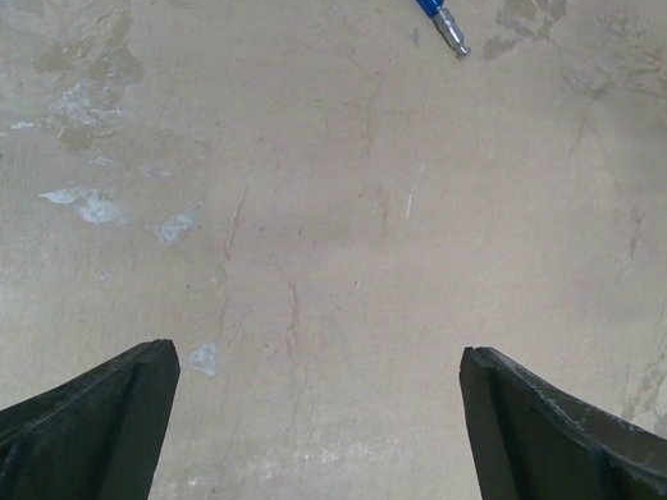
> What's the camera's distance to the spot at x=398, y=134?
Approximately 341 millimeters
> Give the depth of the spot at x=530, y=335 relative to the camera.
Approximately 377 millimeters
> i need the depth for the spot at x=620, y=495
Approximately 64 millimeters
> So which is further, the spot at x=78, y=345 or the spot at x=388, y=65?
The spot at x=388, y=65
